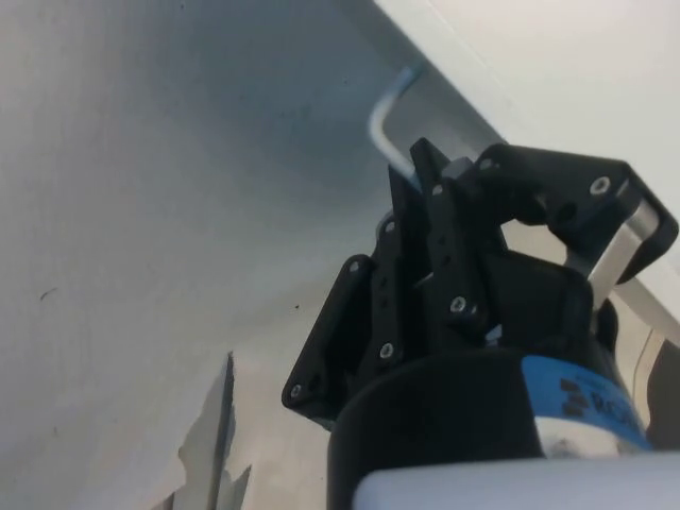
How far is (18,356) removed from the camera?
0.527 meters

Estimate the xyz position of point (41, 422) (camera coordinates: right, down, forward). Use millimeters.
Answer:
(-253, 132, 550)

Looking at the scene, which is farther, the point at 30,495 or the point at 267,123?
the point at 30,495

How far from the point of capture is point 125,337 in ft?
1.764

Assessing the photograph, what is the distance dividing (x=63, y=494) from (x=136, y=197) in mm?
279

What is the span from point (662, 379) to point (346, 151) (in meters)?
0.400

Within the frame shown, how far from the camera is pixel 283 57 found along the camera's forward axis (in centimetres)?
48.5

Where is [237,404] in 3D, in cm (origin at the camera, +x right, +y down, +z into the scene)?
(-9.3, 12.3, 57.5)

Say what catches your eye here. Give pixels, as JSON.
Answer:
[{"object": "metal handle", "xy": [377, 129]}]

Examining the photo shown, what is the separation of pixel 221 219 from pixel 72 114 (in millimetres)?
131

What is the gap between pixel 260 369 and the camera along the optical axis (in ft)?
1.868

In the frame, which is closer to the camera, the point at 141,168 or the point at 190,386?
the point at 141,168

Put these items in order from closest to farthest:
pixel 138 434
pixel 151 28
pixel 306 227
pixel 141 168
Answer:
1. pixel 151 28
2. pixel 141 168
3. pixel 306 227
4. pixel 138 434

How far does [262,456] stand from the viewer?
59.6cm

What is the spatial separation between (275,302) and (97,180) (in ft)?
0.561

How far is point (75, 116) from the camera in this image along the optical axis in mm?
473

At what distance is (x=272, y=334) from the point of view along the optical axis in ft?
1.839

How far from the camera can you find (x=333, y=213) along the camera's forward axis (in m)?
0.533
